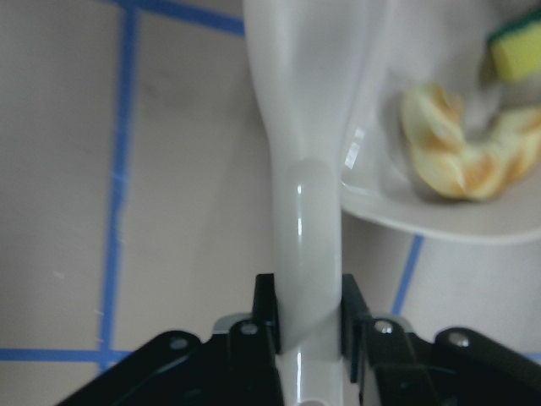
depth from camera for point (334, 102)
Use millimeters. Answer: Depth: 137 millimeters.
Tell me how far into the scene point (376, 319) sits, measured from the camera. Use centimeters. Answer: It's 11.4 centimeters away.
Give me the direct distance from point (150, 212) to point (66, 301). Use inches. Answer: Straight line: 3.4 inches.
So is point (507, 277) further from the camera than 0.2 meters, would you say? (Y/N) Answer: Y.
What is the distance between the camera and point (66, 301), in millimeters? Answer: Approximately 272 millimeters.
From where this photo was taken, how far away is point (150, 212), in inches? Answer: It's about 10.6 inches away.
